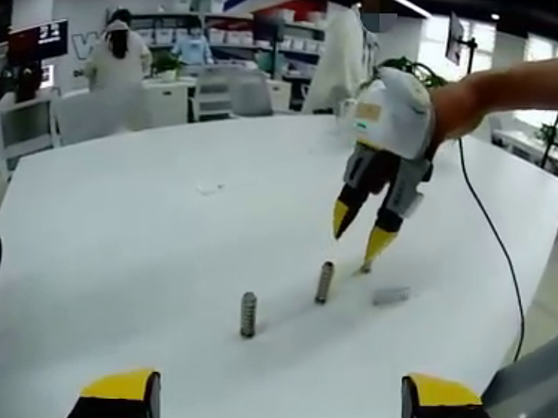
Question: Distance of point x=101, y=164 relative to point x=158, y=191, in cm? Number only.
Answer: 27.6

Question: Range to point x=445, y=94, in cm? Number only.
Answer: 28.0

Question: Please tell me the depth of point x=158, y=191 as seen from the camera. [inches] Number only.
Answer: 24.5

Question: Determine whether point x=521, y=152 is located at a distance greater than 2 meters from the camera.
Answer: Yes

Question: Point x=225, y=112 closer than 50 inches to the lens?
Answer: No

